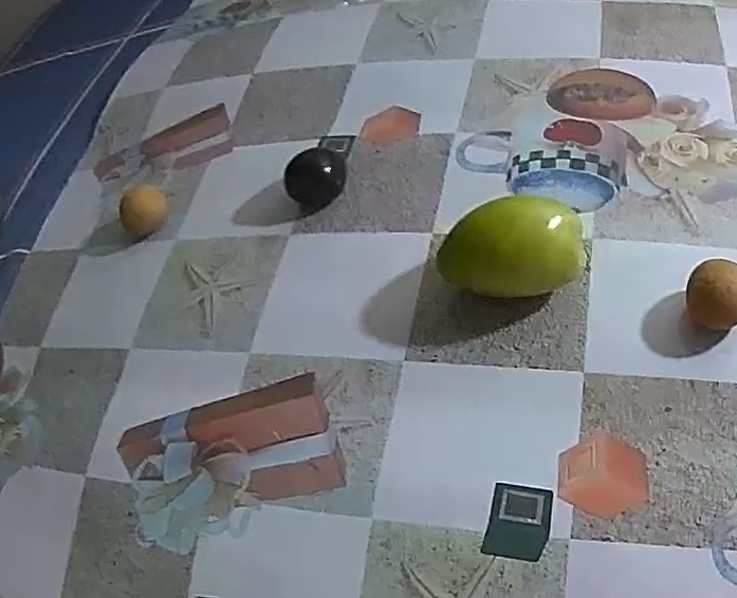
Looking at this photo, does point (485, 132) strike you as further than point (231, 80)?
No

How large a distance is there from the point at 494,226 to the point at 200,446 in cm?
13.9

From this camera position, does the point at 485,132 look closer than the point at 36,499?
No

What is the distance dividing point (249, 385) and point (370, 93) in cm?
17.2

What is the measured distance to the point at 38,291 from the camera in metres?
0.334

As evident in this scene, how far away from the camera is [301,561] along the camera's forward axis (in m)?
0.208

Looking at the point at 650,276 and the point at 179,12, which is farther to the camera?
the point at 179,12

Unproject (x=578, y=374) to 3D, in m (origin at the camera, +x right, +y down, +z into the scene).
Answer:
(0.074, 0.026, 0.219)

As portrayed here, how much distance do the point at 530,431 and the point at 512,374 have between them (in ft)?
0.077

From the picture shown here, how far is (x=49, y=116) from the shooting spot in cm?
45.4

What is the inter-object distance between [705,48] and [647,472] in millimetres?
240

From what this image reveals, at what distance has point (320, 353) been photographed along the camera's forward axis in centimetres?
25.4

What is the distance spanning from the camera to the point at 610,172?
266 millimetres

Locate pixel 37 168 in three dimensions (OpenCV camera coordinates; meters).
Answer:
(-0.236, -0.099, 0.413)

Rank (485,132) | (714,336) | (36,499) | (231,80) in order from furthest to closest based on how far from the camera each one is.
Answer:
(231,80) → (485,132) → (36,499) → (714,336)

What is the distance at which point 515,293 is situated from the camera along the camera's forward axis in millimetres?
225

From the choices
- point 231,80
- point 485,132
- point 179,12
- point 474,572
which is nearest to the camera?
point 474,572

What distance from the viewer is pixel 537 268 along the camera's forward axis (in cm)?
21.7

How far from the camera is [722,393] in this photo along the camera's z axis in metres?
0.199

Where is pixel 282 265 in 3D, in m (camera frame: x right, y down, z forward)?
(-0.038, -0.015, 0.286)

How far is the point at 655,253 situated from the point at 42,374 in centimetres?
28.8

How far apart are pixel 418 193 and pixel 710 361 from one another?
145mm

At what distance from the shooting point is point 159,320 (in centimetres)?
29.1
